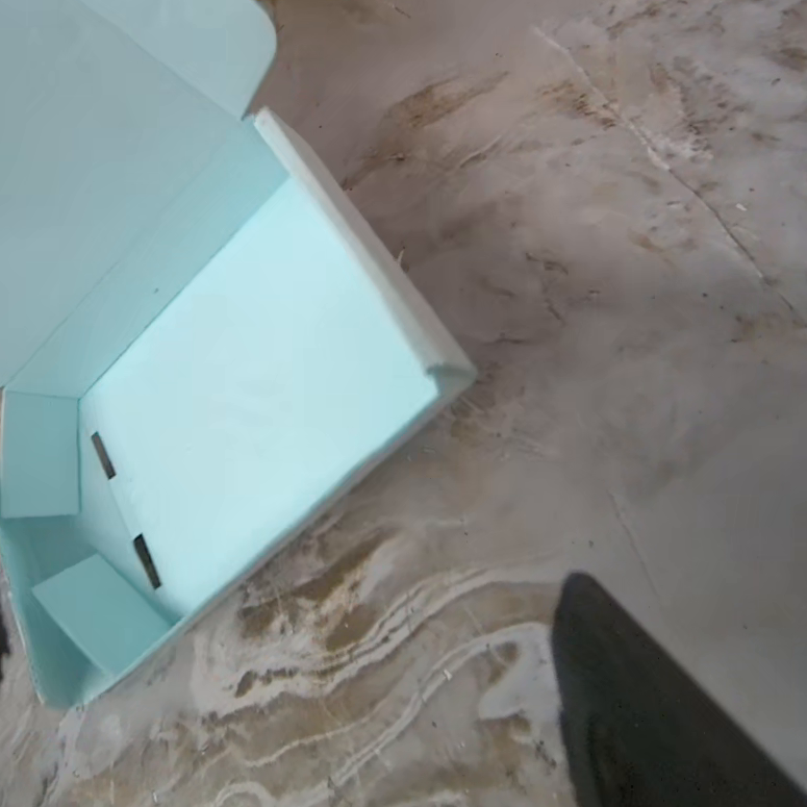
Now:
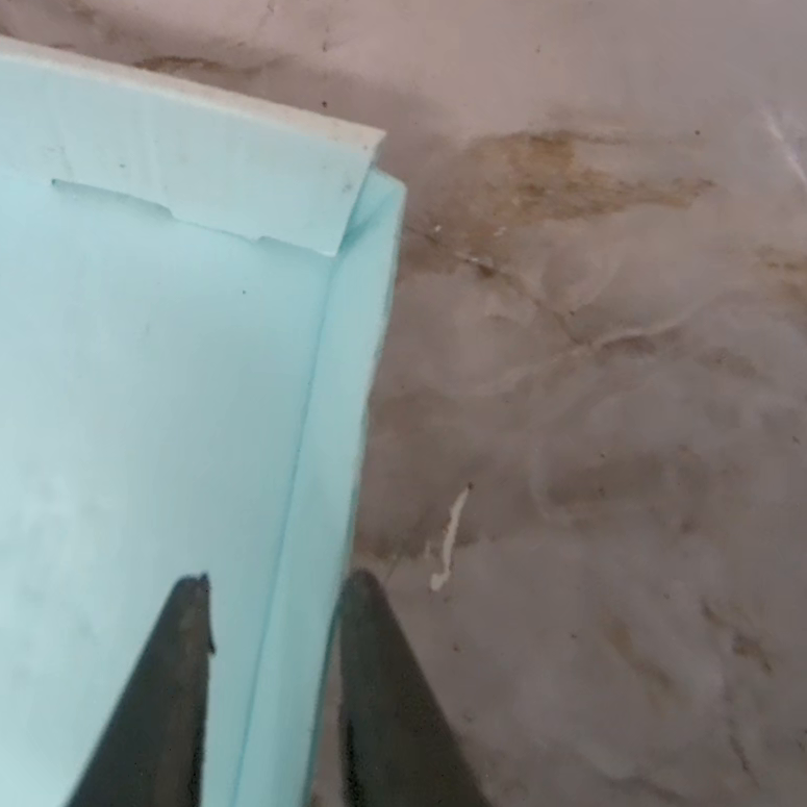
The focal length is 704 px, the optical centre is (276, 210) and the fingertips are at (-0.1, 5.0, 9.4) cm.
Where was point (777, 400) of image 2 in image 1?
[555, 151]
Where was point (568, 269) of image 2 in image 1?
[439, 141]
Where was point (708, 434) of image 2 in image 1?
[519, 181]
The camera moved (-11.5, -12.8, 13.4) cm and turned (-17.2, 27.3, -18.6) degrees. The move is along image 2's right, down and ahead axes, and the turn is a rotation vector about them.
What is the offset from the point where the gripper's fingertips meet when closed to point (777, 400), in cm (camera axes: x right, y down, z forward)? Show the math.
In image 1: (555, 151)
Lens distortion: small
With the camera's turn undone = (555, 151) rotated by (17.2, -27.3, 18.6) degrees = (253, -22)
Shift in x = 253 − 777 = -524 px
Pixels from centre = 253 − 276 = -23 px
Depth = (focal length × move right − pixels from centre × move ahead) / shift = (704 × (-11.5) − (-23) × 13.4) / (-524) = (-8096 − (-308.2)) / (-524) = -7787.8 / (-524) = 14.9 cm
Right of the camera ≈ 10.6 cm
Down from the camera ≈ 3.8 cm
Offset = (right, down, depth) − fingertips = (10.6, 3.8, 14.9) − (-0.1, 5.0, 9.4) = (10.7, -1.2, 5.5) cm
If I closed now, would that point be between the fingertips? no
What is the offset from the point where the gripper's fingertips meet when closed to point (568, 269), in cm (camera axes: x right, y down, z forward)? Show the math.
In image 1: (439, 141)
Lens distortion: small
With the camera's turn undone = (439, 141) rotated by (17.2, -27.3, 18.6) degrees = (152, -81)
Shift in x = 152 − 568 = -416 px
Pixels from centre = 152 − 276 = -124 px
Depth = (focal length × move right − pixels from centre × move ahead) / shift = (704 × (-11.5) − (-124) × 13.4) / (-416) = (-8096 − (-1661.6)) / (-416) = -6434.4 / (-416) = 15.5 cm
Right of the camera = (x − centre x) × depth / focal length = (568 − 276) × 15.5 / 704 = 6.4 cm
Down from the camera = (y − centre y) × depth / focal length = (269 − 210) × 15.5 / 704 = 1.3 cm
Offset = (right, down, depth) − fingertips = (6.4, 1.3, 15.5) − (-0.1, 5.0, 9.4) = (6.5, -3.7, 6.1) cm
If I closed now, would that point be between the fingertips? no
